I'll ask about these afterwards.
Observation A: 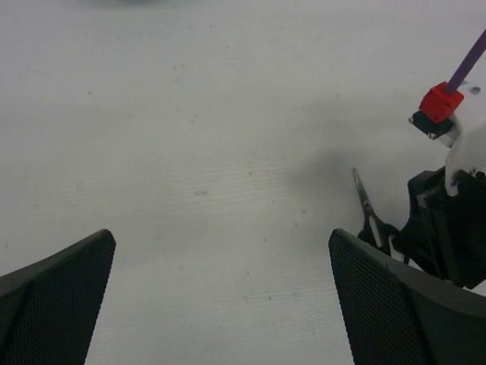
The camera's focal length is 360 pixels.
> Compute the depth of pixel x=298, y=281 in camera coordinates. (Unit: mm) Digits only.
356
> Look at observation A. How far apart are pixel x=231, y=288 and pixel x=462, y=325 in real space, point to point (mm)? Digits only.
289
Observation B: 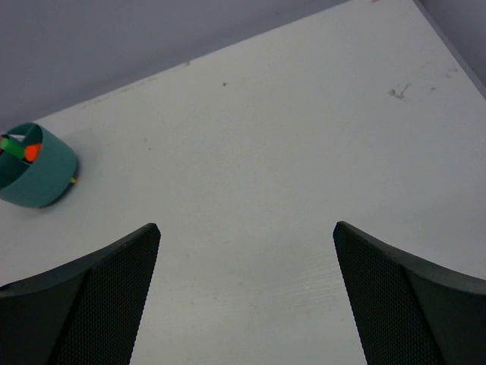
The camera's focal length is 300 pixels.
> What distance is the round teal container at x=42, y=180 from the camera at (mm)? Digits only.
521
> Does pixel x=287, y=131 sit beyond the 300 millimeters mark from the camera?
Yes
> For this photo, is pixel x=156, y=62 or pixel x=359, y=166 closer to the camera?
pixel x=359, y=166
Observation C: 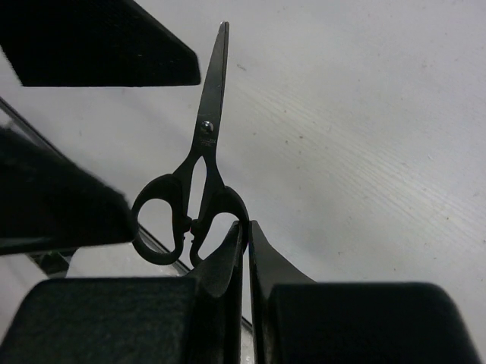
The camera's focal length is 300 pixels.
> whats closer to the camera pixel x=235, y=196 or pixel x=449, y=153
pixel x=235, y=196
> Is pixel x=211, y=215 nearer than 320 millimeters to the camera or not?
Yes
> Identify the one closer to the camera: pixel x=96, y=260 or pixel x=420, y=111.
pixel x=420, y=111
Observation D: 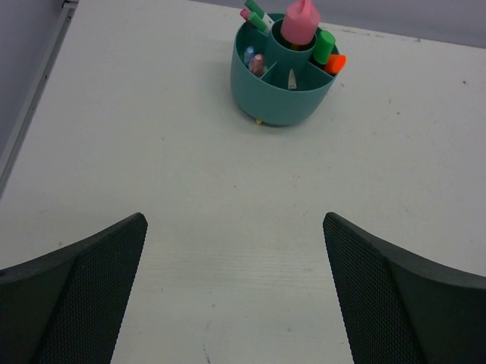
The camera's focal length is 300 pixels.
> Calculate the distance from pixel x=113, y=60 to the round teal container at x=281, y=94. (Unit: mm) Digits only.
281
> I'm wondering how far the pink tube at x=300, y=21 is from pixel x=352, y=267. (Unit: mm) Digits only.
320
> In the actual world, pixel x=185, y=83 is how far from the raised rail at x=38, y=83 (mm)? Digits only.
215
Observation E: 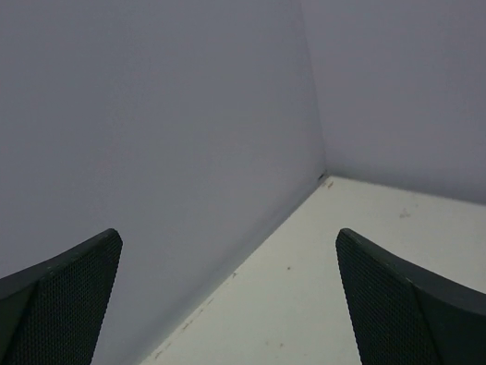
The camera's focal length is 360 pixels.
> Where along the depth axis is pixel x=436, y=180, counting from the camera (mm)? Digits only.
903
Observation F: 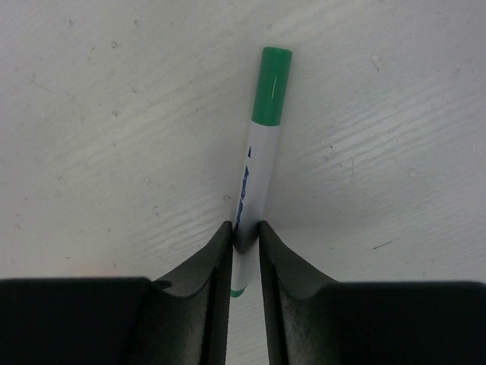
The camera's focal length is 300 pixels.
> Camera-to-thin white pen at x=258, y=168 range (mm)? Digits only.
135
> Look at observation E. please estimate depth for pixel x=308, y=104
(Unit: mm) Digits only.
984
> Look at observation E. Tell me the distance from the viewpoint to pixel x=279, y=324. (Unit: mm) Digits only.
675
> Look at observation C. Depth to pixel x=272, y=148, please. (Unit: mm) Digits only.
317
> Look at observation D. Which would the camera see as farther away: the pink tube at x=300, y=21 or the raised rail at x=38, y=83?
raised rail
